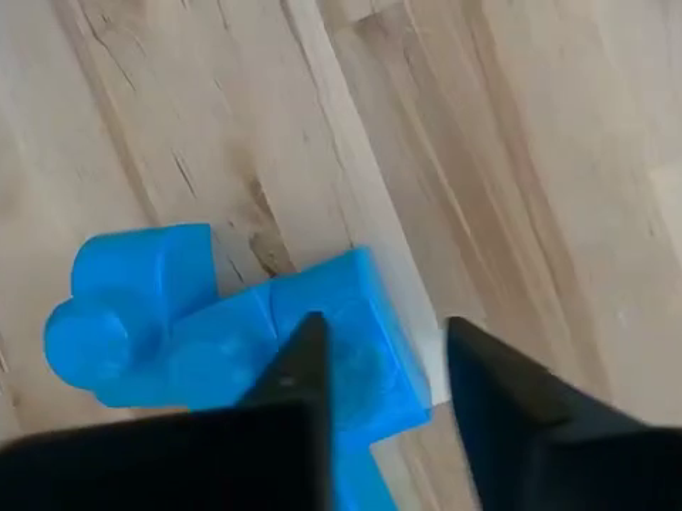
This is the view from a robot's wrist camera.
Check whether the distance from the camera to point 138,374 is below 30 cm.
yes

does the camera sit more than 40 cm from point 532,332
no

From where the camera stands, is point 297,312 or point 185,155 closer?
point 297,312

